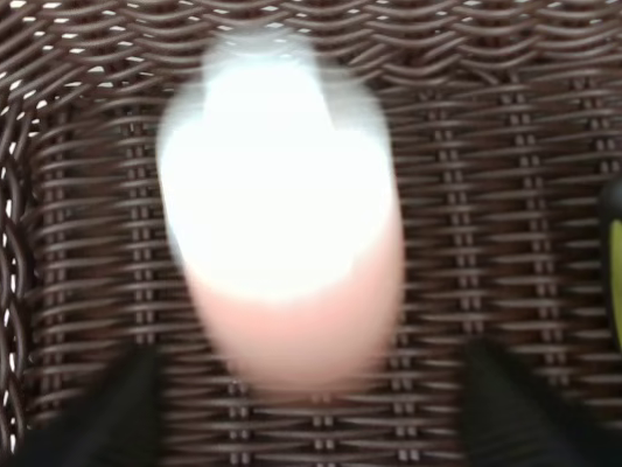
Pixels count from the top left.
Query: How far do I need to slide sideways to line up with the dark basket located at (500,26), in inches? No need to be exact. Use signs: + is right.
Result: 2
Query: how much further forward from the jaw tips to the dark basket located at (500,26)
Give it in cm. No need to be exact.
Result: 9
